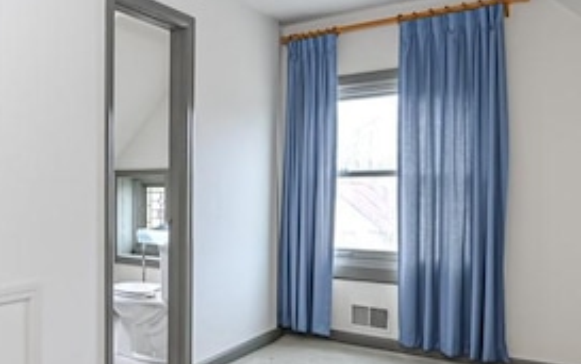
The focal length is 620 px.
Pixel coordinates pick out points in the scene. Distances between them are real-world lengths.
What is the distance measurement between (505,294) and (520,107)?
3.56 feet

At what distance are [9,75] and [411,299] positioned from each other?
9.27ft

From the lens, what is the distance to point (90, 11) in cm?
268

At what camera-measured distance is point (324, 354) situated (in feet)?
13.3

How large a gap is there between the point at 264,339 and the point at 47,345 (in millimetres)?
2058

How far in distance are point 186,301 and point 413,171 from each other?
5.44ft

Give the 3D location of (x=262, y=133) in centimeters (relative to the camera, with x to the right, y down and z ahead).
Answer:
(-22, -32, 429)

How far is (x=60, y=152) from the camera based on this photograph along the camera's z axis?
2.48 metres

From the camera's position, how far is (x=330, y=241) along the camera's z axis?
14.0 feet

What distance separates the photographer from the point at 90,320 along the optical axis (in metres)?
2.60

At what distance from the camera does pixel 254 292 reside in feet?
13.6

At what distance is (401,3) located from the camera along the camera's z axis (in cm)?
428

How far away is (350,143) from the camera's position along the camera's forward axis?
4.46 m

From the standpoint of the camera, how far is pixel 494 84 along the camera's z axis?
3.99 m

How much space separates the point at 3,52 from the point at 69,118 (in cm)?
42

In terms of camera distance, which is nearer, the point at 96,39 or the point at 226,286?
the point at 96,39

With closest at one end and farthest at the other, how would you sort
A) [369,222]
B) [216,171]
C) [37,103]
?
1. [37,103]
2. [216,171]
3. [369,222]

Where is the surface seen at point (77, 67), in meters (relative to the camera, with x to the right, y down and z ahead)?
(-0.92, -0.50, 2.58)

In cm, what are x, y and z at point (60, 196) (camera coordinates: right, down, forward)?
(-96, 6, 247)

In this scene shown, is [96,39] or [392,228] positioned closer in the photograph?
[96,39]

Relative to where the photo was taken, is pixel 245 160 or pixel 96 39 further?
pixel 245 160

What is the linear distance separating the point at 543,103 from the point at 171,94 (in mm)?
2100

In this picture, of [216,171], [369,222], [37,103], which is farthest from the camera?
[369,222]
